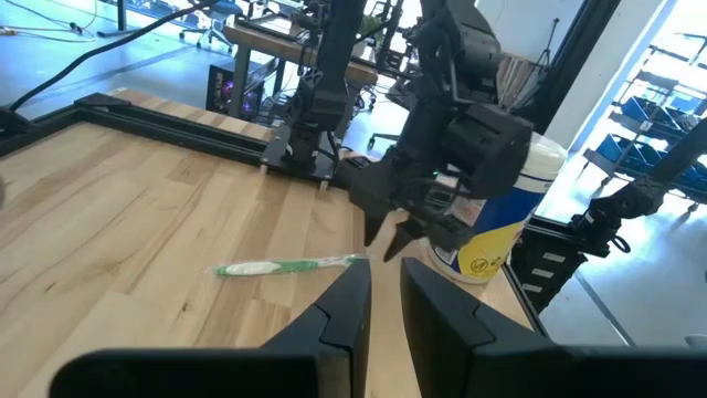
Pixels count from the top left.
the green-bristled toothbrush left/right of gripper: Left.
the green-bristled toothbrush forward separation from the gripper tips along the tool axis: 26 centimeters.
